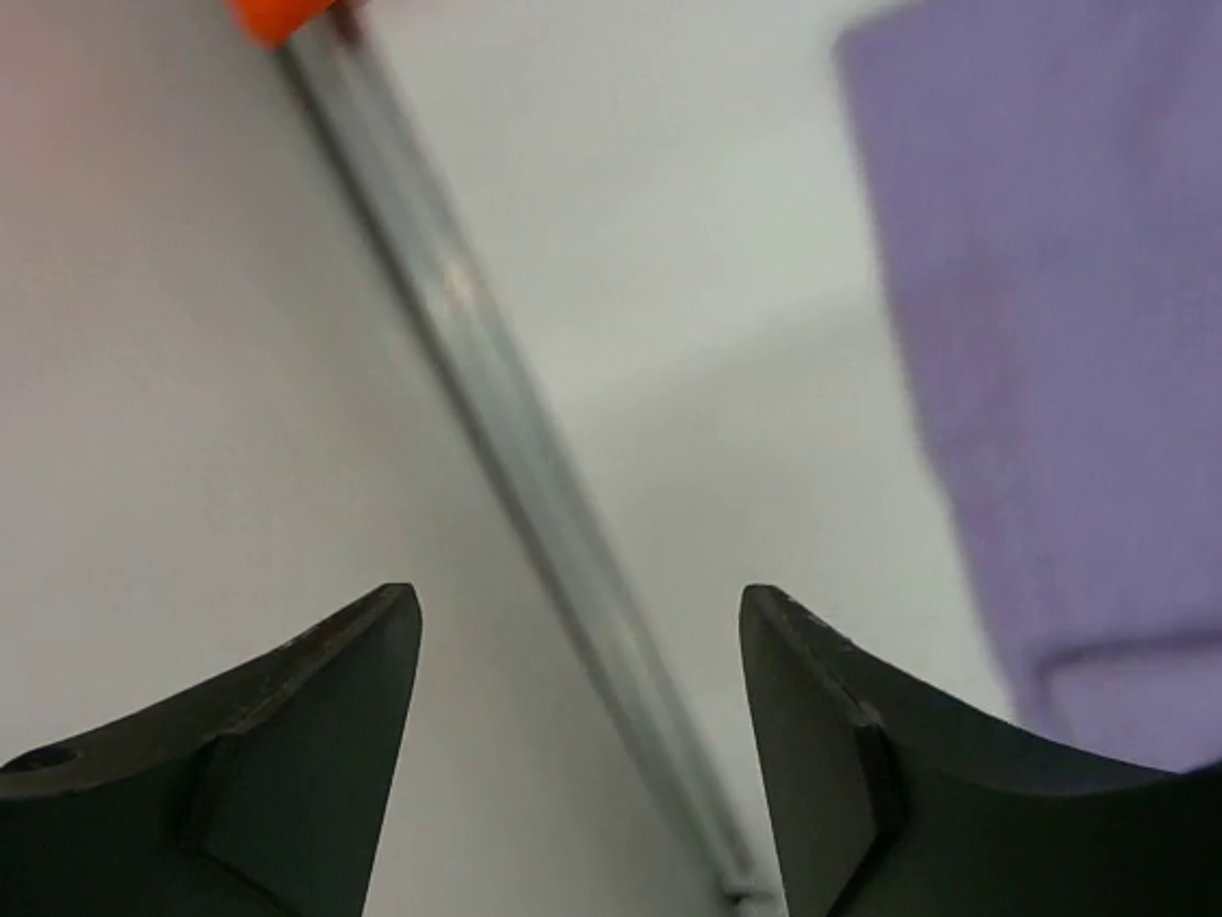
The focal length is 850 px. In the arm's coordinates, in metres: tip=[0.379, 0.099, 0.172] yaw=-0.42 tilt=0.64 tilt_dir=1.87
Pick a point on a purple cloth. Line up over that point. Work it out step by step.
Purple cloth: pixel (1086, 146)
Where the gripper would land: (802, 380)
Offset right in the picture ≈ 0.071 m
Offset up in the picture ≈ 0.073 m
Picture right, in the arm's axes = (cos(yaw), sin(yaw)) = (cos(-0.42), sin(-0.42)) = (0.913, -0.408)
Picture up, in the arm's axes = (-sin(yaw), cos(yaw)) = (0.408, 0.913)
Move = offset right × picture right + offset up × picture up = 0.071 × (0.913, -0.408) + 0.073 × (0.408, 0.913) = (0.095, 0.038) m
Goal = tip + move = (0.379, 0.099) + (0.095, 0.038) = (0.474, 0.137) m
Distance to move = √(0.095² + 0.038²) = 0.102 m
Lined up to begin with (within 0.02 m)? 0.102 ≥ 0.02, so no
